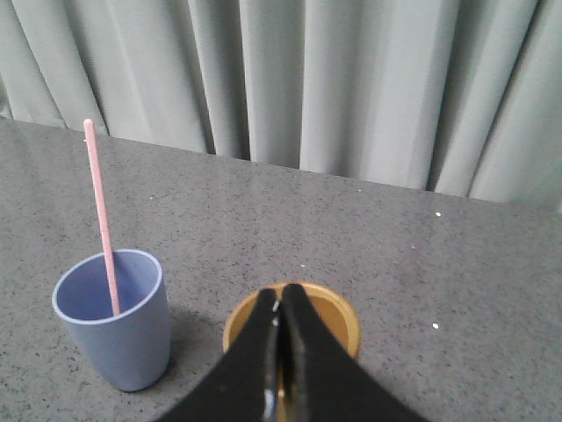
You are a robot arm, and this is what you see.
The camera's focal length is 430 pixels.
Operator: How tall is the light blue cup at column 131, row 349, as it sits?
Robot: around 10.7 cm
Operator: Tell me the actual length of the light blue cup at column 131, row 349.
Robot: around 11.5 cm
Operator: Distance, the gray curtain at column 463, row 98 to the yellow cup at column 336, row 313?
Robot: around 38.1 cm
